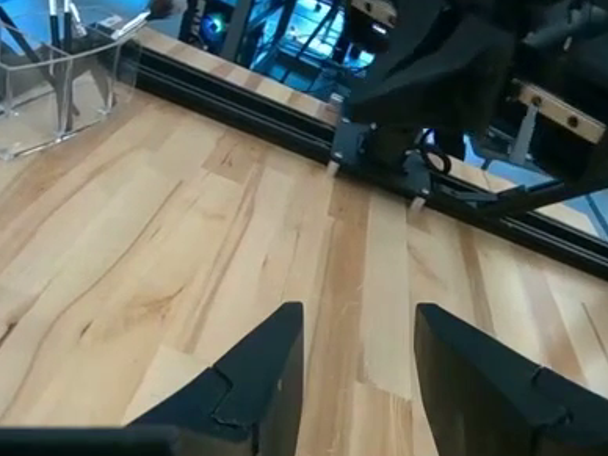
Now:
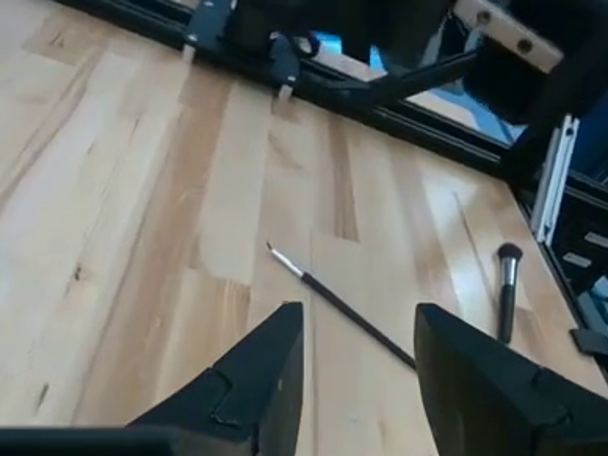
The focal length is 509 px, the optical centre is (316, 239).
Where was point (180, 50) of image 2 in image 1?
[325, 165]
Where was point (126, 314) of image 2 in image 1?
[311, 425]
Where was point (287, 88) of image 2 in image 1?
[420, 199]
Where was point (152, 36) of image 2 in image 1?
[301, 152]
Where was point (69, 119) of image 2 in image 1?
[245, 234]
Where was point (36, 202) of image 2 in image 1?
[230, 314]
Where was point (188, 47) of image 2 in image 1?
[333, 163]
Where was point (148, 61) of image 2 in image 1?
[299, 176]
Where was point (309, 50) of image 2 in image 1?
[442, 166]
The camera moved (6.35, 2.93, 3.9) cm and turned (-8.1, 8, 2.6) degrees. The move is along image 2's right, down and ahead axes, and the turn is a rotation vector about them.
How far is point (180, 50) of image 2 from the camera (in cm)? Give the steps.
In image 1: (325, 165)
Lens distortion: small
Corrected for the turn = (325, 165) rotated by (8.1, -8, -2.6) degrees = (247, 90)
Shift in x = 247 - 180 = 67 px
Pixels from centre = 247 - 316 = -69 px
Depth = (focal length * move right - pixels from centre * move ahead) / shift = (509 * 6.35 - (-69) * 3.9) / 67 = (3232.15 - (-269.1)) / 67 = 3501.25 / 67 = 52.3 cm
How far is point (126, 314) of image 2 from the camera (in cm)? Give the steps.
In image 1: (311, 425)
Lens distortion: small
Corrected for the turn = (311, 425) rotated by (8.1, -8, -2.6) degrees = (248, 350)
Shift in x = 248 - 126 = 122 px
Pixels from centre = 248 - 316 = -68 px
Depth = (focal length * move right - pixels from centre * move ahead) / shift = (509 * 6.35 - (-68) * 3.9) / 122 = (3232.15 - (-265.2)) / 122 = 3497.35 / 122 = 28.7 cm
